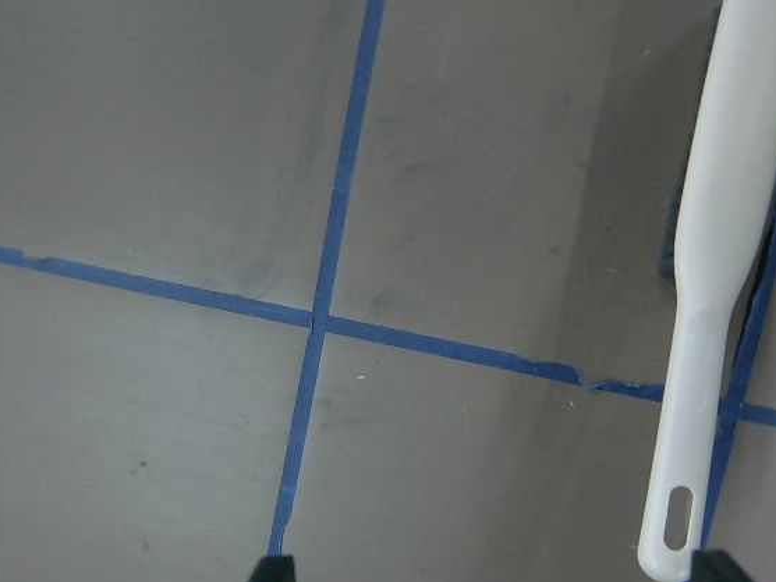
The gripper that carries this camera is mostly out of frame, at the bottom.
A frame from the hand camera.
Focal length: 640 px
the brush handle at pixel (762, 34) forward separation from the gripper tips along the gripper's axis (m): 0.14
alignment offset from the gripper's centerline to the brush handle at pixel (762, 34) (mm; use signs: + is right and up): 131, 181
